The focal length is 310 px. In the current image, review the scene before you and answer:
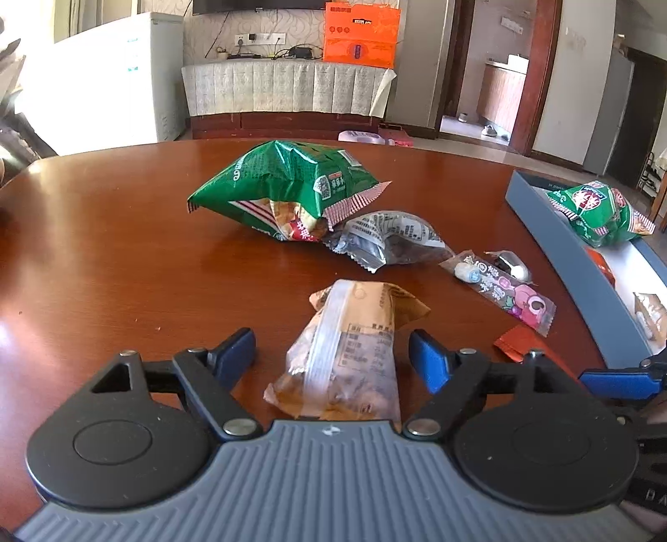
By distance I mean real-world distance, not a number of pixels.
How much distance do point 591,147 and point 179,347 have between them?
3.723 m

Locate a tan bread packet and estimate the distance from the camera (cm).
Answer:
(350, 355), 11.3 cm

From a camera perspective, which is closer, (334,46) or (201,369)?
(201,369)

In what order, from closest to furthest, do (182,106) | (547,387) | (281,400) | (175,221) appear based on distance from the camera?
1. (547,387)
2. (281,400)
3. (175,221)
4. (182,106)

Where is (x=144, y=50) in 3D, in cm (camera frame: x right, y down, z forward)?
(-97.3, -108.1, 110.8)

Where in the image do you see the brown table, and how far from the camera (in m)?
(125,250), 0.220 m

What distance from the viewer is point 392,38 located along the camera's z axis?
137.6 centimetres

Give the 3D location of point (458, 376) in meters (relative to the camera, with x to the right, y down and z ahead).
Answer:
(0.036, 0.033, 0.081)

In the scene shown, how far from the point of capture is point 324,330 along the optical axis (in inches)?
4.70

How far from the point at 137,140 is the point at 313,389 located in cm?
187.0

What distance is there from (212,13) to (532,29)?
11.788 feet

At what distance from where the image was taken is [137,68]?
116.0 cm

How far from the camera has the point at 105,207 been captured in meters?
0.273

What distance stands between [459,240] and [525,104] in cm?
285.4

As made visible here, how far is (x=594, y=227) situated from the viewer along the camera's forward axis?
0.247 m

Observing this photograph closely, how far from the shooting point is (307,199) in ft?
0.650

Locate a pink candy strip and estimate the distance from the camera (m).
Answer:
(505, 292), 0.205 m

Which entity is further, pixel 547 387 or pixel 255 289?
pixel 255 289

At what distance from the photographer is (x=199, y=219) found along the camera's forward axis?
0.261 m

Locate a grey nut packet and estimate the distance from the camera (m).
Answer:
[392, 242], 0.204 m

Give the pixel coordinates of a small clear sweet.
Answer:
(511, 263)

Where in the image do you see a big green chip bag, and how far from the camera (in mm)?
(284, 192), 208 mm

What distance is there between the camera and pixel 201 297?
0.624 feet
